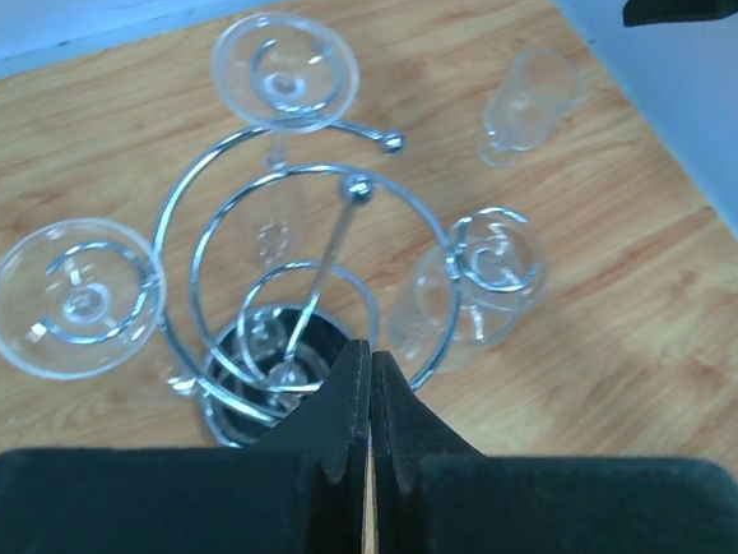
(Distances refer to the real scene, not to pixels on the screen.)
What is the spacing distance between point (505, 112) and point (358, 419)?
0.547 m

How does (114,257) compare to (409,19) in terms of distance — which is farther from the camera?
(409,19)

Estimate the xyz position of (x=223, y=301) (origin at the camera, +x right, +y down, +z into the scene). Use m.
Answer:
(-0.128, 0.022, 0.486)

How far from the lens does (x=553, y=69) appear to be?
67.5cm

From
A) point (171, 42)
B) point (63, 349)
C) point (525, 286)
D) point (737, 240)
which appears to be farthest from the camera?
point (737, 240)

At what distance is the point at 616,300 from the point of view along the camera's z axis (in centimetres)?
57.4

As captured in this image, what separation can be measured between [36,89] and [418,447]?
58.5cm

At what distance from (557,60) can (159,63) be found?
18.25 inches

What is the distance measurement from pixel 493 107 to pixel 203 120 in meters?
0.300

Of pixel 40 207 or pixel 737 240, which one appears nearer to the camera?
pixel 40 207

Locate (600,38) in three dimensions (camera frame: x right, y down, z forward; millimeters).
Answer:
(321, -328, 760)

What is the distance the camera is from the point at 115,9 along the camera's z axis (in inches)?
22.04

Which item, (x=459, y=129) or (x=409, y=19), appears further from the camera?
(x=409, y=19)

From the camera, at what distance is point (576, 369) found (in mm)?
534

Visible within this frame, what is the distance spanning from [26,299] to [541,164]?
53.4 centimetres

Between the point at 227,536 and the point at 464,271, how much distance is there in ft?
0.838

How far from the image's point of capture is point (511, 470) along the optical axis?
33 millimetres

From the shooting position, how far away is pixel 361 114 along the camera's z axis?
0.591 meters

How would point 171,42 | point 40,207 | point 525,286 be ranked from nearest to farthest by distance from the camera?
point 525,286 < point 40,207 < point 171,42

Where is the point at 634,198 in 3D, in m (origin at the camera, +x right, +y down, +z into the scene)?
(0.305, -0.090, 0.629)

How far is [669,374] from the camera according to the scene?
1.818 ft

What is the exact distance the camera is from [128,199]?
0.502 meters

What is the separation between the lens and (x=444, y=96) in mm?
625
